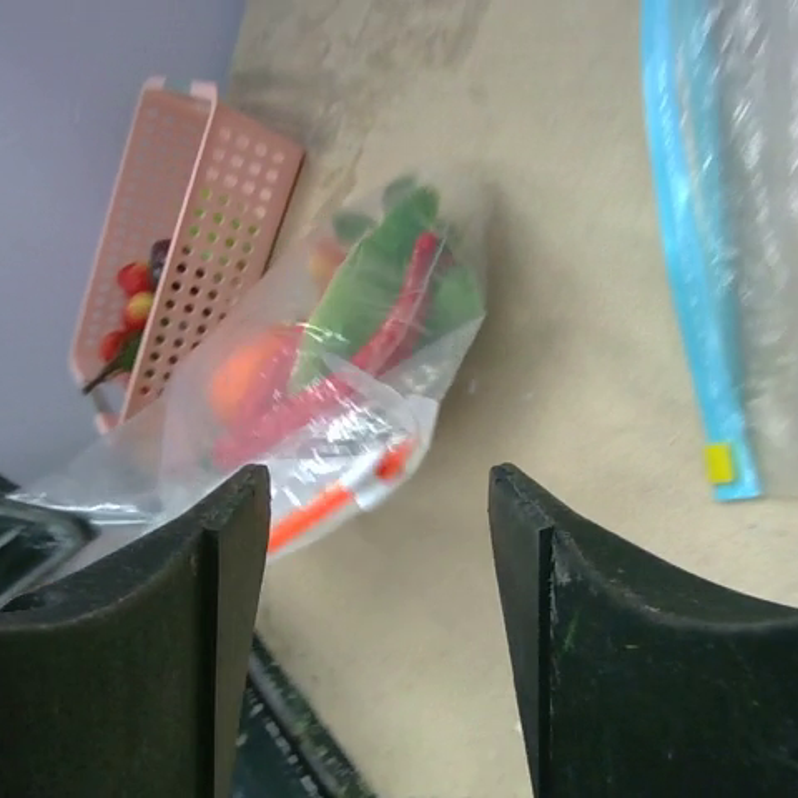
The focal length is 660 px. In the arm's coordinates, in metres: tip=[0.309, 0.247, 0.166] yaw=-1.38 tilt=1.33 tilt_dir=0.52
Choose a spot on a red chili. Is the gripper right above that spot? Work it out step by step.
Red chili: at (389, 344)
Where the gripper would land: (714, 519)
Offset right in the image ~ -0.093 m
Offset up in the image ~ 0.079 m
Image right, in the arm's axes = (cos(yaw), sin(yaw)) = (cos(-1.38), sin(-1.38)) = (0.190, -0.982)
Image up, in the arm's axes = (-sin(yaw), cos(yaw)) = (0.982, 0.190)
Move = offset right * image right + offset up * image up = -0.093 * (0.190, -0.982) + 0.079 * (0.982, 0.190) = (0.060, 0.106) m
Target = tip + move = (0.309, 0.247) + (0.060, 0.106) = (0.369, 0.353) m
Distance to move = sqrt(0.060**2 + 0.106**2) = 0.122 m
Lined up (within 0.02 m)? 0.122 >= 0.02, so no
